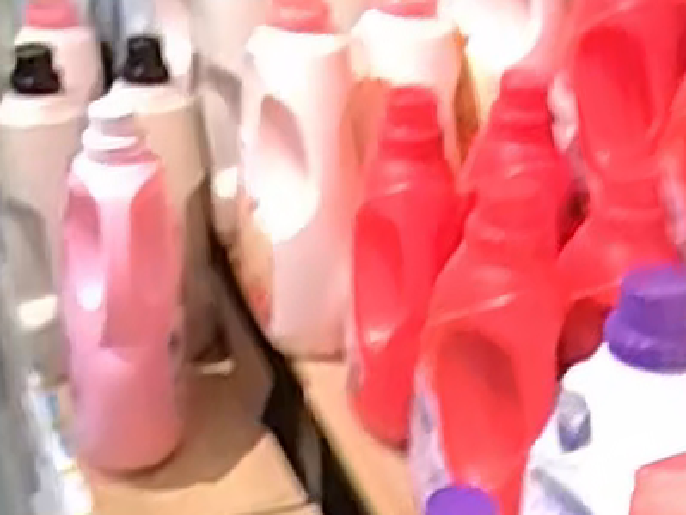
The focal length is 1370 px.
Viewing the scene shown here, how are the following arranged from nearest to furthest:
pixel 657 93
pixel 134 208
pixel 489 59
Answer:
pixel 657 93
pixel 134 208
pixel 489 59

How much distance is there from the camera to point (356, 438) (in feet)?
4.655

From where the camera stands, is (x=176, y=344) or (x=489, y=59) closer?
(x=176, y=344)

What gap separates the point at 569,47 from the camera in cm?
141.9

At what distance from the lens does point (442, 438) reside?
116.7cm

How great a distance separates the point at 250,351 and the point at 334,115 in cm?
44.7

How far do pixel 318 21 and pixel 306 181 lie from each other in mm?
178

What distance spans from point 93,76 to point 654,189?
46.99 inches

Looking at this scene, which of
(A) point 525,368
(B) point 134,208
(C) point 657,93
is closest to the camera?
(A) point 525,368

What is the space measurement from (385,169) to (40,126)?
1.960 ft

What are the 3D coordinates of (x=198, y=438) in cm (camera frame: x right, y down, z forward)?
(-17.4, 21.8, 168.9)

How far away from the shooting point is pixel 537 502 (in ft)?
3.162

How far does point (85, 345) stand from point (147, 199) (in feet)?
0.589

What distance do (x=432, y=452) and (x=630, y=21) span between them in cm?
46.4

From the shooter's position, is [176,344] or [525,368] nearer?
[525,368]

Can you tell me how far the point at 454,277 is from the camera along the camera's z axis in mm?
1132

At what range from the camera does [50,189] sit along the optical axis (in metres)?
1.657

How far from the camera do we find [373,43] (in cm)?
155.6

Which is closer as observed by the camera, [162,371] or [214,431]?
[162,371]

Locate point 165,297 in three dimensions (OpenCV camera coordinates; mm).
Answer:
(-194, 43, 1521)

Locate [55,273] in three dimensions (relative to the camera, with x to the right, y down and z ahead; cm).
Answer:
(-34.4, 1.8, 166.4)

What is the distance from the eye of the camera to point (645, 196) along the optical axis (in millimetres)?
1153

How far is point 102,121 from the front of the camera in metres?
1.481
